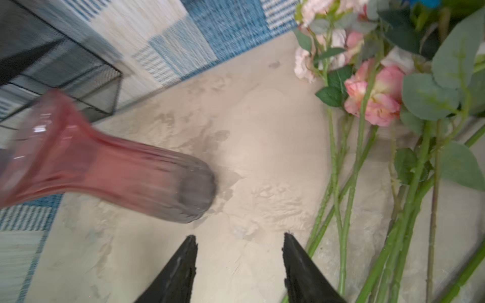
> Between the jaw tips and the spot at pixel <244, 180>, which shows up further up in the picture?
the spot at pixel <244, 180>
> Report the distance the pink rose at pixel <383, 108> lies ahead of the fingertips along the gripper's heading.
~124 mm
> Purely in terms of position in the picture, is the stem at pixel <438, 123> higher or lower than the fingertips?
higher
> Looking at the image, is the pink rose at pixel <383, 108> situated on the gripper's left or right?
right
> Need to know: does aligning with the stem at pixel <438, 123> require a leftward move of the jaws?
nope
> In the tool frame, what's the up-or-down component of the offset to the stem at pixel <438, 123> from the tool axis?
up 36 mm
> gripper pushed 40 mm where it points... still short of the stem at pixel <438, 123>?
yep
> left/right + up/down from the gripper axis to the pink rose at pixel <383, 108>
right 161 mm, then up 40 mm
